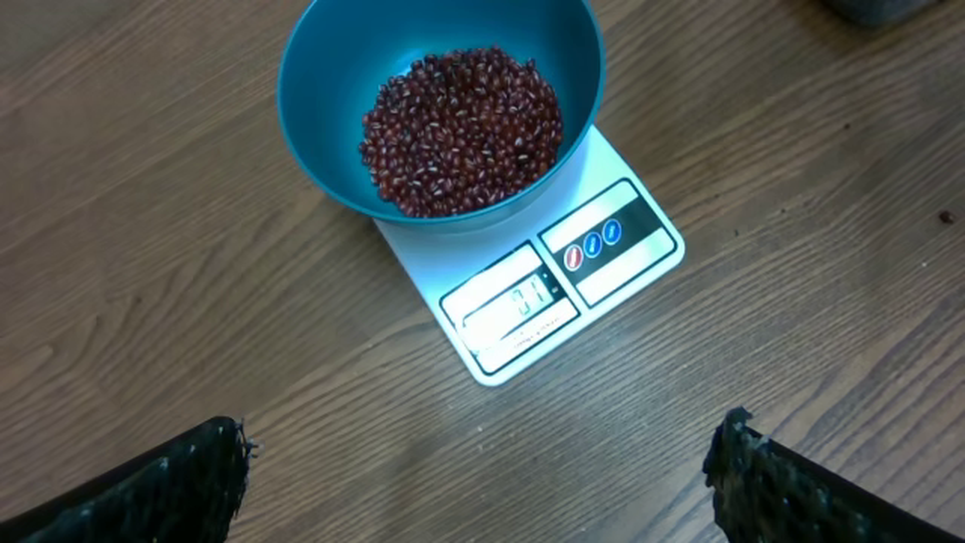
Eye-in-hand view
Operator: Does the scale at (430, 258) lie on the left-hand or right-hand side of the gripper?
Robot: I'm going with left.
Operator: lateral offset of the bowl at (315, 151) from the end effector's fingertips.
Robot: It comes to 4 inches to the left.
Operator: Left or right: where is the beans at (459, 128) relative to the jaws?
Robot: Should be left.
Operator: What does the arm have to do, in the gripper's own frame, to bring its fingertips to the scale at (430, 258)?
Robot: The gripper should go 1 inch to the left, 2 inches down and 8 inches forward.
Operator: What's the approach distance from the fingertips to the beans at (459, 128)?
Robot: 9 inches forward.
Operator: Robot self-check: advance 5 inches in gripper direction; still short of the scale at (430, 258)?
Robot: Yes.
